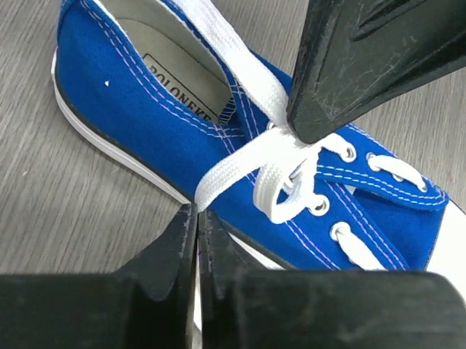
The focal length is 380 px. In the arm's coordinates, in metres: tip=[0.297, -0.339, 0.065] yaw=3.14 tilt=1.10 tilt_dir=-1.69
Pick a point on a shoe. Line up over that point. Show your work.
Shoe: at (359, 218)
Spot straight below the gripper: (174, 223)
Gap right in the image ≈ 0.077 m
Gap up in the image ≈ -0.001 m
Image right, in the arm's axes = (cos(yaw), sin(yaw)) = (cos(3.14), sin(3.14)) = (-1.000, 0.002)
Image up, in the arm's axes = (-sin(yaw), cos(yaw)) = (-0.002, -1.000)
Move = gap right * image right + gap up * image up = 0.077 * (-1.000, 0.002) + (-0.001) * (-0.002, -1.000) = (-0.077, 0.001) m
Goal = tip + move = (0.297, -0.339) + (-0.077, 0.001) = (0.220, -0.338) m
Length of the move = sqrt((-0.077)^2 + 0.001^2) = 0.077 m
Already lined up (within 0.02 m)? 0.077 >= 0.02, so no
